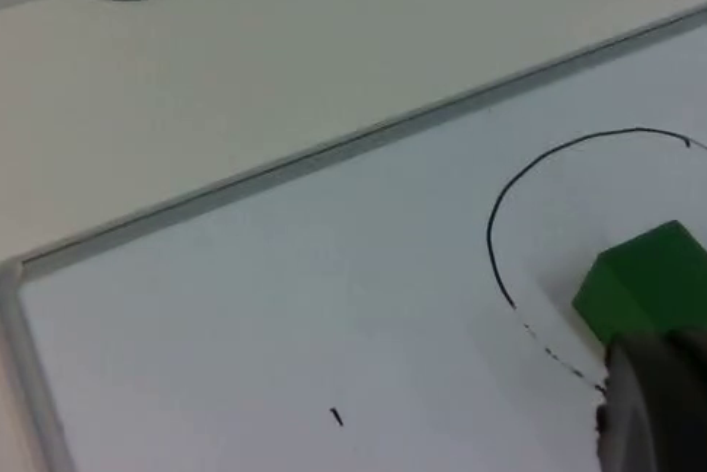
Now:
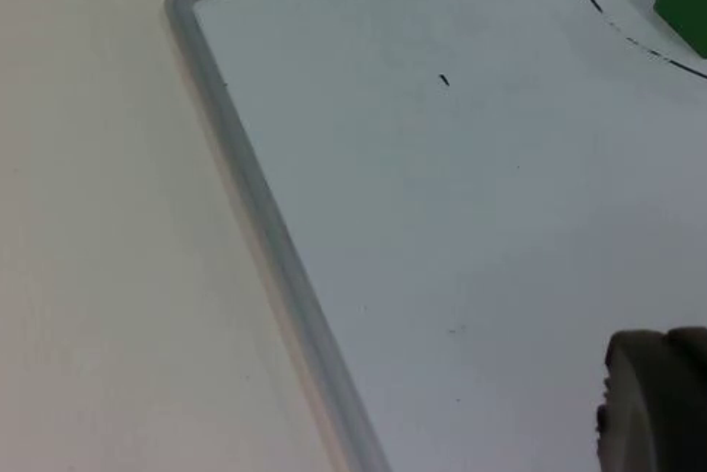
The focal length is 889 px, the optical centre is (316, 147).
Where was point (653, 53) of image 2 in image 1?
[577, 373]
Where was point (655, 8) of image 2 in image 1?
[574, 304]
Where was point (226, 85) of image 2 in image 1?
[58, 426]
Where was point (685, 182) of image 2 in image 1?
out of view
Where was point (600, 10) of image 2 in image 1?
[512, 305]
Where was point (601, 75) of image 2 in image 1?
[519, 405]
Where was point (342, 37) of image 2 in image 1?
[208, 343]
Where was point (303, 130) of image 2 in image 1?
out of view
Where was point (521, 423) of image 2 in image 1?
out of view
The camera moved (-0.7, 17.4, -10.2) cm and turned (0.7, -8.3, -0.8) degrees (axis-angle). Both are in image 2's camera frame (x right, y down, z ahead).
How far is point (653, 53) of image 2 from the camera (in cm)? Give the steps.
Match in image 1: (577, 373)
Lens distortion: small
With the camera's turn undone = (577, 373) rotated by (-0.7, 8.3, 0.8) degrees = (722, 402)
Parallax in y = 402 - 53 = 349 px
Pixels from centre = 402 - 147 = 255 px
Depth = (focal length * move down - pixels from centre * move ahead) / parallax = (889 * 17.4 - 255 * (-10.2)) / 349 = (15468.6 - (-2601)) / 349 = 18069.6 / 349 = 51.8 cm
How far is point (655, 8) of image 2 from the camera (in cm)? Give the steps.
Match in image 1: (574, 304)
Lens distortion: small
With the camera's turn undone = (574, 304) rotated by (-0.7, 8.3, 0.8) degrees = (719, 329)
Parallax in y = 329 - 8 = 321 px
Pixels from centre = 329 - 147 = 182 px
Depth = (focal length * move down - pixels from centre * move ahead) / parallax = (889 * 17.4 - 182 * (-10.2)) / 321 = (15468.6 - (-1856.4)) / 321 = 17325 / 321 = 54.0 cm
